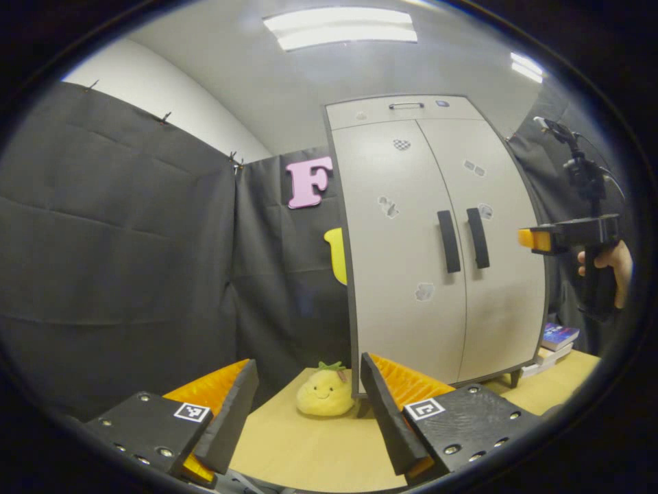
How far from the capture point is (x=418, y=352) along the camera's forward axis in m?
0.467

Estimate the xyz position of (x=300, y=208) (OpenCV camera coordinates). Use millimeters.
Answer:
(-156, -241, 1196)

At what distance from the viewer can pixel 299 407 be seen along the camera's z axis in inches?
21.23

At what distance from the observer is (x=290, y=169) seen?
1.252 meters

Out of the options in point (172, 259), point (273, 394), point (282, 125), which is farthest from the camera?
point (282, 125)

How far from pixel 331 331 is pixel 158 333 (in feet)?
2.771

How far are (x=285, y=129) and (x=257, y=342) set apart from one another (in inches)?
106.35

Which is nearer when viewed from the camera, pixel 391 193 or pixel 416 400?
pixel 416 400

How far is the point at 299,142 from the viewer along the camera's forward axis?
2.726 m

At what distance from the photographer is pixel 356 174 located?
0.579 metres

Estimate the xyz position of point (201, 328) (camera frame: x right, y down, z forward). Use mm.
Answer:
(-588, 439, 837)

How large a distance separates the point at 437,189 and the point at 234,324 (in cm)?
118.4

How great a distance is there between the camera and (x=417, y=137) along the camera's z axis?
1.801ft

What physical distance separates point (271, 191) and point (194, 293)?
789 mm

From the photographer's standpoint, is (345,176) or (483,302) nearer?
(483,302)

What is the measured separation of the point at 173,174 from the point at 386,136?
948mm

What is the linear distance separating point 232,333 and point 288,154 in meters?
1.274

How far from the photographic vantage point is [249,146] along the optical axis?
2202 mm

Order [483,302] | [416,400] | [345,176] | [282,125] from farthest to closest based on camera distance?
[282,125], [345,176], [483,302], [416,400]

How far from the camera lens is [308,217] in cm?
118.0

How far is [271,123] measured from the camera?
7.450ft

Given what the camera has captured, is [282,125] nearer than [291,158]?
No

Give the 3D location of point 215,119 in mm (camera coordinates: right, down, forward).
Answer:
(-1052, -1426, 1582)
